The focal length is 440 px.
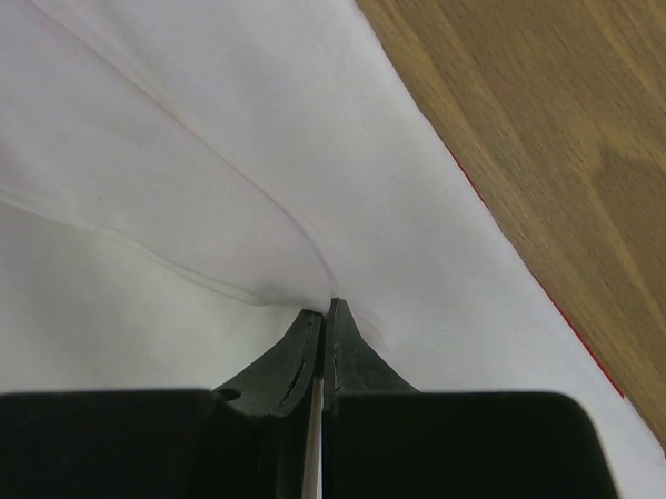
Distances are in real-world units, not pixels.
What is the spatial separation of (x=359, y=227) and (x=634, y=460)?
0.516 ft

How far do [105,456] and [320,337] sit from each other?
8.2 cm

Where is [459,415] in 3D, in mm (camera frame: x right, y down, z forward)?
(9, 12, 32)

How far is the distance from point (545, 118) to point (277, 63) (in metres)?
0.090

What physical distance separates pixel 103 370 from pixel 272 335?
0.213 feet

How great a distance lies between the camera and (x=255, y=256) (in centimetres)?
14.8

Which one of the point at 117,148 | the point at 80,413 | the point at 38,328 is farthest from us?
the point at 38,328

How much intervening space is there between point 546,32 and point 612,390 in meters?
0.136

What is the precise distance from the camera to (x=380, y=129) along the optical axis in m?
0.142

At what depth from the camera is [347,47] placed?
13.6 centimetres

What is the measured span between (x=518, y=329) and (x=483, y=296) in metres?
0.020

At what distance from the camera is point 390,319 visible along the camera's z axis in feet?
0.528

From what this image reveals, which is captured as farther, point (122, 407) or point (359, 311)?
point (359, 311)

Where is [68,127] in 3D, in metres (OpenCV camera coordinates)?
(-0.081, -0.038, 0.136)

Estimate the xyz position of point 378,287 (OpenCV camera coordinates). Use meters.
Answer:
(0.016, 0.014, 0.158)

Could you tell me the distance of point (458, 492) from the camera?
29 millimetres

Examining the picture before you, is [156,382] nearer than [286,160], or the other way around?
[286,160]

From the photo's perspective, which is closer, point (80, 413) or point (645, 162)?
point (80, 413)

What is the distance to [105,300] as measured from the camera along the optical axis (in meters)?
0.156

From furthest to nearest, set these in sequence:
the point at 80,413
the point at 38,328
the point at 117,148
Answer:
the point at 38,328
the point at 117,148
the point at 80,413

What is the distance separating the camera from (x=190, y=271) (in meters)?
0.152

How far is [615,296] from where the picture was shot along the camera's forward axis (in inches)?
6.42

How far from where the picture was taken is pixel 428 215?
15.0 cm
